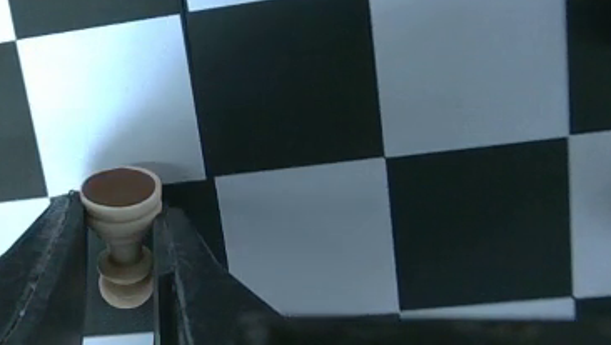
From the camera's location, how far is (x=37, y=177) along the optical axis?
0.151 m

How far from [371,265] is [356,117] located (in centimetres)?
3.3

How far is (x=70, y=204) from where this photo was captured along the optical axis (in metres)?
0.133

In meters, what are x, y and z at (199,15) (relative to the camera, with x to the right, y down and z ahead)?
(-0.021, -0.032, 0.143)

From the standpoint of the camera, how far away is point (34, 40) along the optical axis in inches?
5.59

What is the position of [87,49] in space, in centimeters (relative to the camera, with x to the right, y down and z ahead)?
(-4.5, -2.6, 14.3)

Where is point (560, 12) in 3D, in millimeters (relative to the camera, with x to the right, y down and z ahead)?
(47, -31, 148)

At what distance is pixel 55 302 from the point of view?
9.1 cm

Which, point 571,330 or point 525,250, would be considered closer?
point 571,330

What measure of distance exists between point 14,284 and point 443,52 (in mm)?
95

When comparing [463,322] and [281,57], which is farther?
[281,57]

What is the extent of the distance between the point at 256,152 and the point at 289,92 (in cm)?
1.5

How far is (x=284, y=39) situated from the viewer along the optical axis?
146 mm

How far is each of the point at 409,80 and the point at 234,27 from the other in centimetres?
3.6

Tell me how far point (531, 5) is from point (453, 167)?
0.114ft

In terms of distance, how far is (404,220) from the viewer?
0.159 metres

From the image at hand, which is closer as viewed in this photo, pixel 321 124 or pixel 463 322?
pixel 463 322

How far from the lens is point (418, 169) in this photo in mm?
156

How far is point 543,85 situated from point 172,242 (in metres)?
0.082

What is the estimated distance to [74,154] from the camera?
15.0 centimetres

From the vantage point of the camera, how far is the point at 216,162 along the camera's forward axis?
153 mm
